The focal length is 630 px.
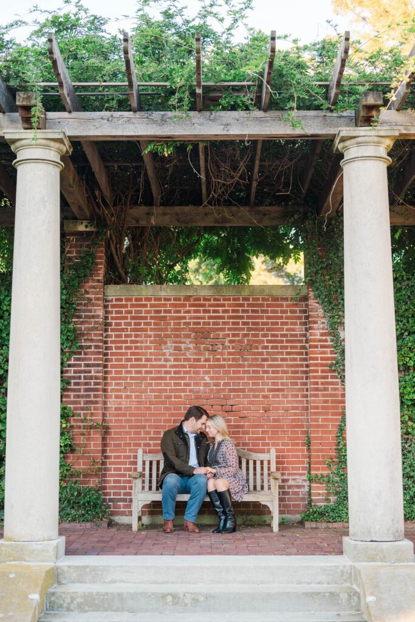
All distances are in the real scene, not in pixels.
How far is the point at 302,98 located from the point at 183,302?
3.15 metres

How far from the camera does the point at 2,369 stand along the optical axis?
7672 millimetres

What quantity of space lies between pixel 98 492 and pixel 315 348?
3.11m

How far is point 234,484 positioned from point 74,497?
1940 millimetres

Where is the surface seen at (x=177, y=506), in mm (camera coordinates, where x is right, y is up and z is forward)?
(-353, -2317, 7516)

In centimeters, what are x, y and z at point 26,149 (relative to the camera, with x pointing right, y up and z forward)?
(-158, 141, 552)

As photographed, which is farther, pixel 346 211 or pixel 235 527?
pixel 235 527

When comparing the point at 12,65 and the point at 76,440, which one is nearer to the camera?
the point at 12,65

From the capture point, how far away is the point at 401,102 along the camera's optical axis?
17.9ft

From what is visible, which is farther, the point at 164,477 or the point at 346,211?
the point at 164,477

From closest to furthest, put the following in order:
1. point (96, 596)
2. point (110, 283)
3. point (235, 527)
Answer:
point (96, 596)
point (235, 527)
point (110, 283)

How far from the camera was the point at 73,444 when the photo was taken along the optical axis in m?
7.56

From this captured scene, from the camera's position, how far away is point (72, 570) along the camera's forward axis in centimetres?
503

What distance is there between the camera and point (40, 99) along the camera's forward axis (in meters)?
5.41

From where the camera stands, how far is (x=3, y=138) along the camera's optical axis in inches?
224

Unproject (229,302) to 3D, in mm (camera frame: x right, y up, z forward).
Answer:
(274, 111, 7949)

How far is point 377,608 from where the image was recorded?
15.0ft

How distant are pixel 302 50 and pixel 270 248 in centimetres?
357

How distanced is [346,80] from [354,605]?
434cm

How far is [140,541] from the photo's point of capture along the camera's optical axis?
6.37 m

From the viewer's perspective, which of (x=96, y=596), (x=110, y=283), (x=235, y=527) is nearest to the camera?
(x=96, y=596)

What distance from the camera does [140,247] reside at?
30.1 feet

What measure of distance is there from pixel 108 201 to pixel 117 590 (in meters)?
4.54
